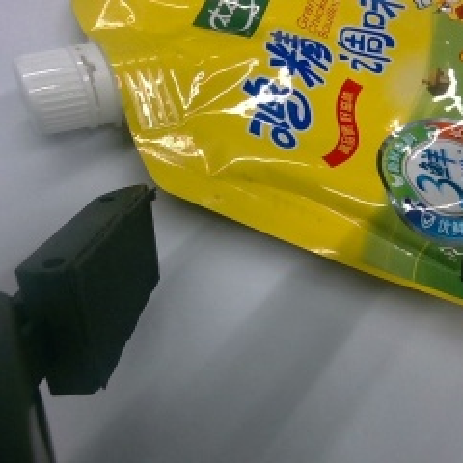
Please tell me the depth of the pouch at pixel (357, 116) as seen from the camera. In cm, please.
13.2 cm
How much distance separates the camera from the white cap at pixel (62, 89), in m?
0.101 m
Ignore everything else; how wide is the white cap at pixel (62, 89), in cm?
2.1 cm
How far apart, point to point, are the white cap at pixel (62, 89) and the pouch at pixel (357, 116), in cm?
8.3 cm
